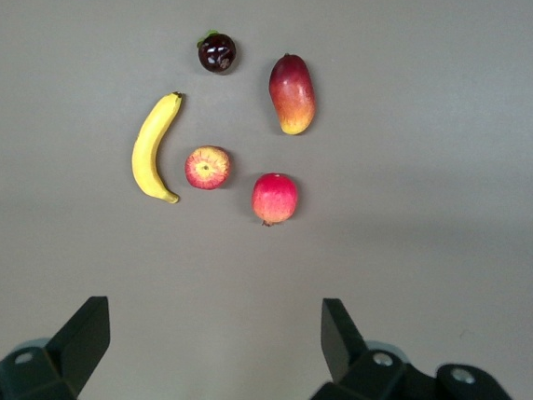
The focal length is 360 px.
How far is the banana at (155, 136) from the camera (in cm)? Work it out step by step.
Actual span ≈ 16.4 cm
Edge pixels: (154, 197), (157, 102)
Span in the image = sqrt((157 - 154)^2 + (197 - 102)^2) = 95 px
Depth = focal length * actual span / span in the image = 360 * 16.4 / 95 = 62.1 cm
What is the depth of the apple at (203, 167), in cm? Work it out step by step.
Actual span ≈ 7.2 cm
Edge pixels: (184, 167), (229, 167)
Span in the image = 229 - 184 = 45 px
Depth = focal length * actual span / span in the image = 360 * 7.2 / 45 = 57.6 cm
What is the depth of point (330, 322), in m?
0.137
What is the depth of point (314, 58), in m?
0.590
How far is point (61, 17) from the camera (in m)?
0.640
